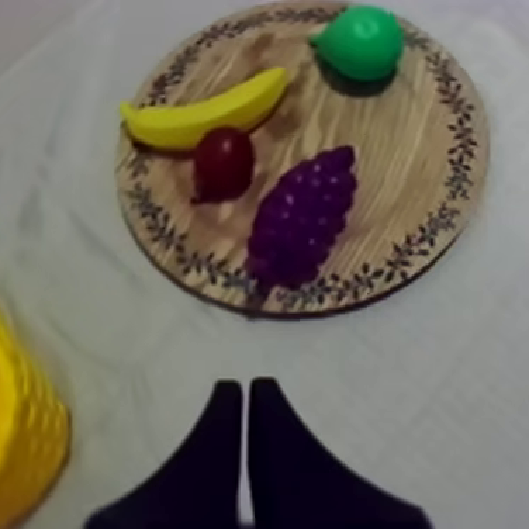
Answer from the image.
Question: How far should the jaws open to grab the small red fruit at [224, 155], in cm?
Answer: 4.7 cm.

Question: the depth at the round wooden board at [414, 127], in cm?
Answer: 43.4 cm.

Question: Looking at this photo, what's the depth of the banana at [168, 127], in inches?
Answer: 17.9 in.

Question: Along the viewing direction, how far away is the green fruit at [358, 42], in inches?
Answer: 16.9 in.

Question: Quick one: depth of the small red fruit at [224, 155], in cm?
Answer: 41.9 cm.

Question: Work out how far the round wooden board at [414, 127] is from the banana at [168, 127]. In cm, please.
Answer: 21.1 cm.

